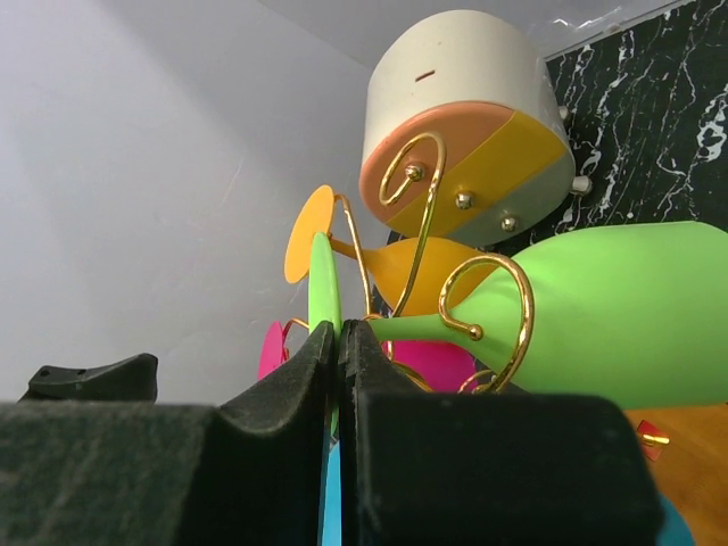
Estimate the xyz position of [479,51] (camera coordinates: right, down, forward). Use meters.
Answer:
(0.120, -0.236, 0.465)

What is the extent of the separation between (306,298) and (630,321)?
2.515ft

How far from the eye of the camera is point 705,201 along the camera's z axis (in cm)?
42.1

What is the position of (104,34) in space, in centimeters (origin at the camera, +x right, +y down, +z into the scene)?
(-40.7, -37.9, 69.1)

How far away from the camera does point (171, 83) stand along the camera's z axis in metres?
0.740

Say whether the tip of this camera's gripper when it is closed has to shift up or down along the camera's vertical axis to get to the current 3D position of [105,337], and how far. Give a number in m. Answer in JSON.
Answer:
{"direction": "down", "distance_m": 0.083}

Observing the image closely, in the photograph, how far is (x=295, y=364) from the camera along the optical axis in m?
0.099

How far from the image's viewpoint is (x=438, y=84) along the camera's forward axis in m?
0.445

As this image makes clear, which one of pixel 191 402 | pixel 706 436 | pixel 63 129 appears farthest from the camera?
pixel 191 402

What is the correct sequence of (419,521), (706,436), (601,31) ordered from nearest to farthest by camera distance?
(419,521), (706,436), (601,31)

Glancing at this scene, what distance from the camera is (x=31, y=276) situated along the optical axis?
683 millimetres

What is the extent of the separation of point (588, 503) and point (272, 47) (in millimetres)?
910

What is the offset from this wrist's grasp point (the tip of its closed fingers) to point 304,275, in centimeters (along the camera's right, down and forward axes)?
(-3.3, -1.8, 15.8)

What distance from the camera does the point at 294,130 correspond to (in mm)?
843

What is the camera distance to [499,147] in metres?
0.456

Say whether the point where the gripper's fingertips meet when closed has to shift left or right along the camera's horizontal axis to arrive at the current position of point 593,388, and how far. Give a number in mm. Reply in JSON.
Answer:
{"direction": "right", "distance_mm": 91}

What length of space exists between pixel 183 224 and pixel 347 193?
0.318 metres

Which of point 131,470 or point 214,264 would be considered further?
point 214,264

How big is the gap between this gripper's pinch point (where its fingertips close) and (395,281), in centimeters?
19.1

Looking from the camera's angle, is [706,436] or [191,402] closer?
[706,436]

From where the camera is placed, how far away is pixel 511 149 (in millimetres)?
458

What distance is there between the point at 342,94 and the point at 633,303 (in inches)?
32.56

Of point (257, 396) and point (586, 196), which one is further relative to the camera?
point (586, 196)

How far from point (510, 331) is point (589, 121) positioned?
519 millimetres

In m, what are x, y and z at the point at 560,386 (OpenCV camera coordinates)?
(0.072, 0.040, 0.164)

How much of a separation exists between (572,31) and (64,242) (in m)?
0.828

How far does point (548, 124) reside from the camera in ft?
1.468
